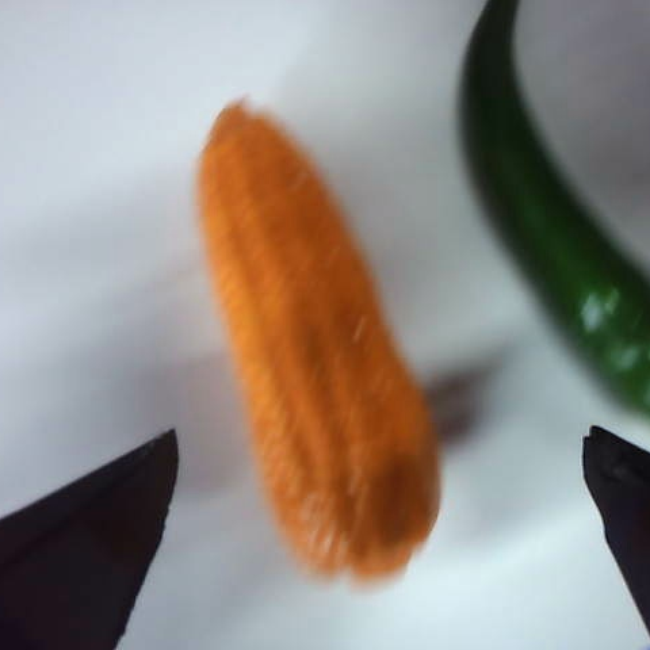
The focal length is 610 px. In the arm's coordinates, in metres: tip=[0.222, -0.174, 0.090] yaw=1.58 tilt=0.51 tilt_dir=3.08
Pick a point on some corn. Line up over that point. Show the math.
Corn: at (318, 405)
Spot straight below the gripper: (379, 446)
Error right in the picture: about -0.015 m
Error up in the picture: about 0.010 m
Picture right, in the arm's axes = (cos(yaw), sin(yaw)) = (cos(1.58), sin(1.58)) = (-0.009, 1.000)
Picture up, in the arm's axes = (-sin(yaw), cos(yaw)) = (-1.000, -0.009)
Move = error right * picture right + error up * picture up = -0.015 * (-0.009, 1.000) + 0.010 * (-1.000, -0.009) = (-0.010, -0.015) m
Goal = tip + move = (0.222, -0.174) + (-0.010, -0.015) = (0.212, -0.189) m
Length of the move = sqrt((-0.010)^2 + (-0.015)^2) = 0.018 m
Lined up before the move (within 0.02 m)? 0.018 < 0.02, so yes
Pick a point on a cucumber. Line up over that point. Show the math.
Cucumber: at (576, 271)
Spot straight below the gripper: (379, 446)
Error right in the picture: about 0.059 m
Error up in the picture: about 0.050 m
Picture right, in the arm's axes = (cos(yaw), sin(yaw)) = (cos(1.58), sin(1.58)) = (-0.009, 1.000)
Picture up, in the arm's axes = (-sin(yaw), cos(yaw)) = (-1.000, -0.009)
Move = error right * picture right + error up * picture up = 0.059 * (-0.009, 1.000) + 0.050 * (-1.000, -0.009) = (-0.051, 0.059) m
Goal = tip + move = (0.222, -0.174) + (-0.051, 0.059) = (0.171, -0.115) m
Length of the move = sqrt((-0.051)^2 + 0.059^2) = 0.078 m
Lined up before the move (within 0.02 m)? 0.078 >= 0.02, so no
